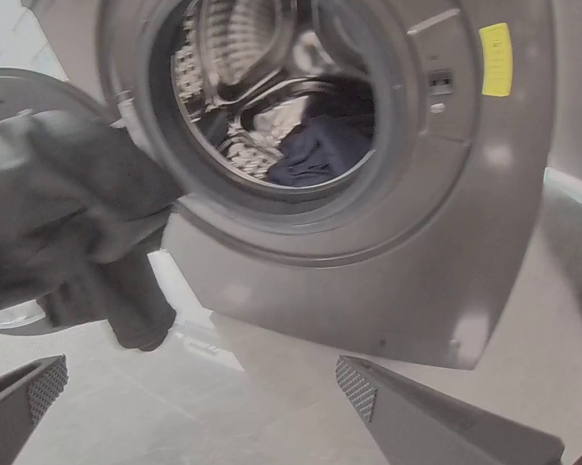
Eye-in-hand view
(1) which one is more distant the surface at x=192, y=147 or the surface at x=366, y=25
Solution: The surface at x=192, y=147.
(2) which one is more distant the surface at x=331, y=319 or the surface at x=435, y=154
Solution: The surface at x=331, y=319.
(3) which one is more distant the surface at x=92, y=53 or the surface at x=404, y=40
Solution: The surface at x=92, y=53.
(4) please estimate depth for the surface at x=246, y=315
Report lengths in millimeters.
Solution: Approx. 623 mm.
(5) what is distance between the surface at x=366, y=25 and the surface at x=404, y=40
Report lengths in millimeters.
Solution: Approx. 32 mm.
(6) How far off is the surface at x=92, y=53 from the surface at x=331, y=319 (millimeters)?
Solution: Approx. 555 mm.
